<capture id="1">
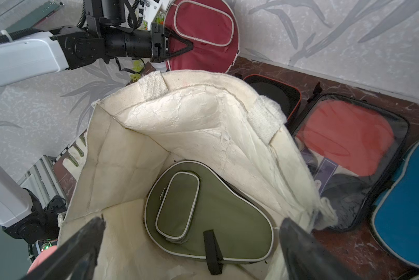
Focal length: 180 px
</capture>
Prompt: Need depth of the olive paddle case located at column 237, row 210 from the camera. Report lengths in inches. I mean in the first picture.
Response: ~15.0 inches

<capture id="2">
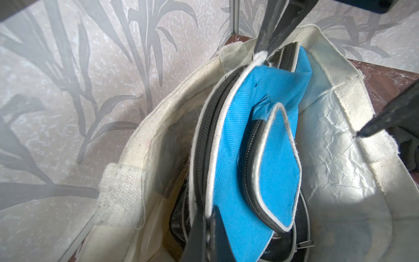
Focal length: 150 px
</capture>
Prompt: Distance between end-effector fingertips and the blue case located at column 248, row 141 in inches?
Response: ~2.1 inches

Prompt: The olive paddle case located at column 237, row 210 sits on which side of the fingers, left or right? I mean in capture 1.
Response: right

